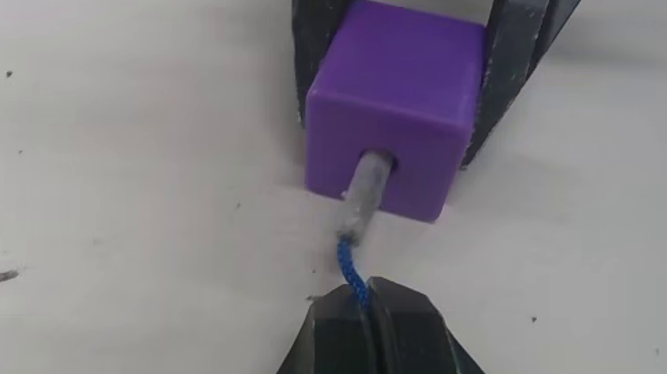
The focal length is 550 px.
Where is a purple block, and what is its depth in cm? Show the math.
Position in the image: (395, 85)
Endpoints: (311, 87), (472, 128)
Size in pixels = √((472 − 311)² + (128 − 87)²) = 166 px
Real size ≈ 2.8 cm
Depth = focal length × real size / size in pixels = 550 × 2.8 / 166 = 9.3 cm
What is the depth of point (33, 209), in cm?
10.8
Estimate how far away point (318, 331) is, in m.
0.080
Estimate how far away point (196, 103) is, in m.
0.124
